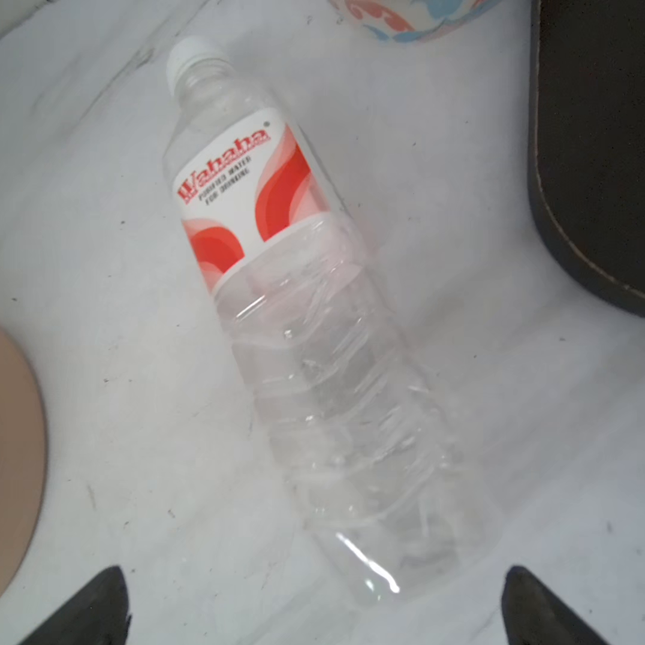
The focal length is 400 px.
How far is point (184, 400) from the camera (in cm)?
20.8
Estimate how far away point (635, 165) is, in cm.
14.5
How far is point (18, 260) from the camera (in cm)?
25.9
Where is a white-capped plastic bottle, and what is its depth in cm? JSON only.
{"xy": [231, 133], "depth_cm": 15.3}
